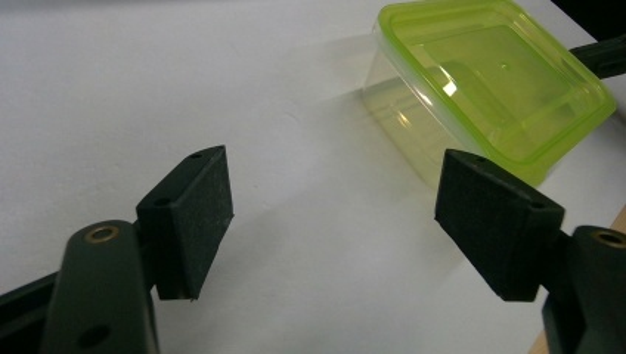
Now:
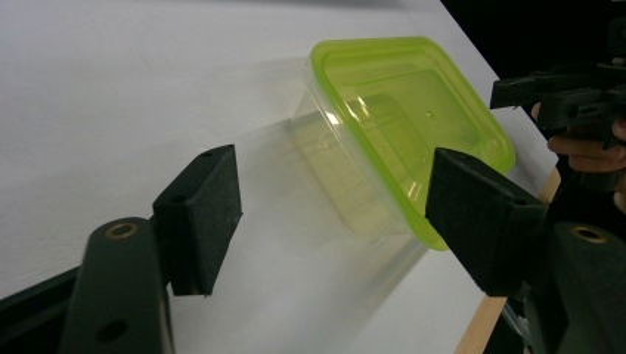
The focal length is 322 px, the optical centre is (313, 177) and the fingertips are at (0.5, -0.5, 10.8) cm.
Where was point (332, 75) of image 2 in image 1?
[402, 35]
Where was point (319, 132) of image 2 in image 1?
[391, 98]
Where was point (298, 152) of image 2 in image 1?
[372, 117]
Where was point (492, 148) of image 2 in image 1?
[583, 96]
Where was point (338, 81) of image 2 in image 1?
[407, 42]
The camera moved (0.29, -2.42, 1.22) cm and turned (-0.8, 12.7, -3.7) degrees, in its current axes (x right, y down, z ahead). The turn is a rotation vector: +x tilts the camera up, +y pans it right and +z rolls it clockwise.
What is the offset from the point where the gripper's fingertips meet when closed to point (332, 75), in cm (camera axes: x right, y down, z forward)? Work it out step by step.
In image 1: (402, 35)
Lens distortion: small
With the camera's turn undone = (402, 35) rotated by (0.8, -12.7, 3.7) degrees = (338, 39)
Parallax in y = 39 - 75 = -36 px
Pixels from centre = 39 - 177 = -138 px
Depth = (focal length × move down - pixels from centre × move ahead) / parallax = (322 × (-2.42) - (-138) × 1.22) / (-36) = (-779.24 - (-168.36)) / (-36) = -610.88 / (-36) = 17.0 cm
Right of the camera = (x - centre x) × depth / focal length = (332 - 313) × 17.0 / 322 = 1.0 cm
Down from the camera = (y - centre y) × depth / focal length = (75 - 177) × 17.0 / 322 = -5.4 cm
Offset = (right, down, depth) - fingertips = (1.0, -5.4, 17.0) - (0.5, -0.5, 10.8) = (0.5, -4.9, 6.2) cm
Between the fingers? no
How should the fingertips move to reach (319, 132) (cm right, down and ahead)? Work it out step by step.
In image 1: (391, 98)
Lens distortion: small
With the camera's turn undone = (391, 98) rotated by (0.8, -12.7, 3.7) degrees = (323, 98)
Parallax in y = 98 - 132 = -34 px
Pixels from centre = 98 - 177 = -79 px
Depth = (focal length × move down - pixels from centre × move ahead) / parallax = (322 × (-2.42) - (-79) × 1.22) / (-34) = (-779.24 - (-96.38)) / (-34) = -682.86 / (-34) = 20.1 cm
Right of the camera = (x - centre x) × depth / focal length = (319 - 313) × 20.1 / 322 = 0.4 cm
Down from the camera = (y - centre y) × depth / focal length = (132 - 177) × 20.1 / 322 = -2.8 cm
Offset = (right, down, depth) - fingertips = (0.4, -2.8, 20.1) - (0.5, -0.5, 10.8) = (-0.1, -2.3, 9.3) cm
Between the fingers? no
